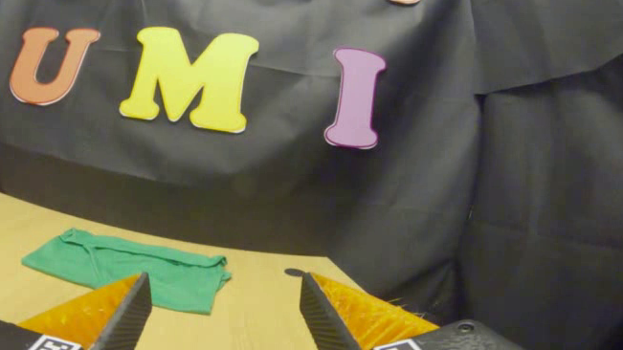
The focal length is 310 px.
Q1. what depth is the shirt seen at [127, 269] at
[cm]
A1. About 49.6 centimetres

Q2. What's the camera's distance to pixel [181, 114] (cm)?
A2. About 71.9 centimetres

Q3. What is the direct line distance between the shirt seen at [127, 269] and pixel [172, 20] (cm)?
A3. About 76.1 centimetres

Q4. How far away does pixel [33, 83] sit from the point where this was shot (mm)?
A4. About 584 millimetres

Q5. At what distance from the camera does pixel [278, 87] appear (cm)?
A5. About 77.5 centimetres

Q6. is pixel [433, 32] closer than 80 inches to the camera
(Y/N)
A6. Y

